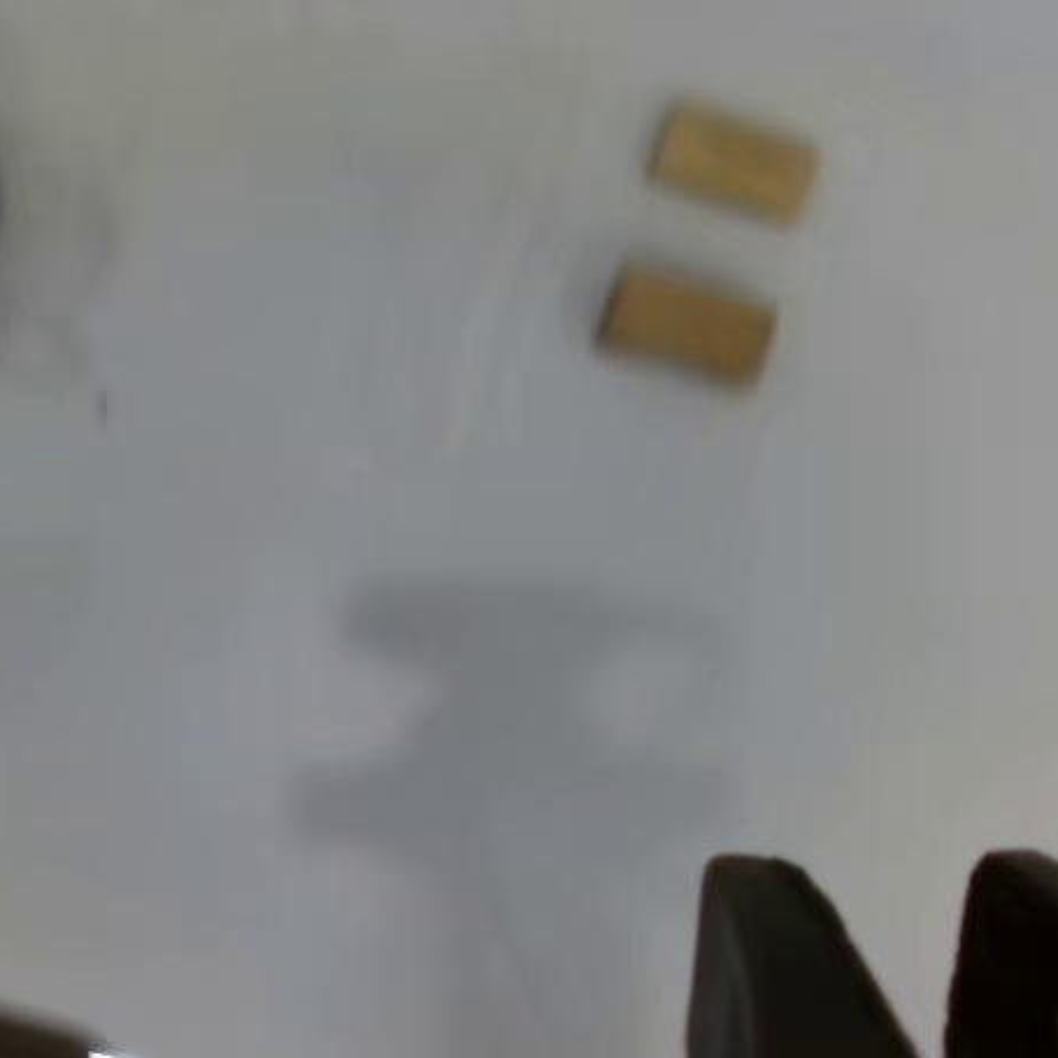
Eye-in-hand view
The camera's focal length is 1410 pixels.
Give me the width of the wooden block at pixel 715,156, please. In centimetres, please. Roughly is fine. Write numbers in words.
Three centimetres

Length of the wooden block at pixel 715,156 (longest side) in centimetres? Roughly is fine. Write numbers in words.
Six centimetres

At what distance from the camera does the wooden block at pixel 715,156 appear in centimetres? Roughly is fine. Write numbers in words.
Fifty-six centimetres

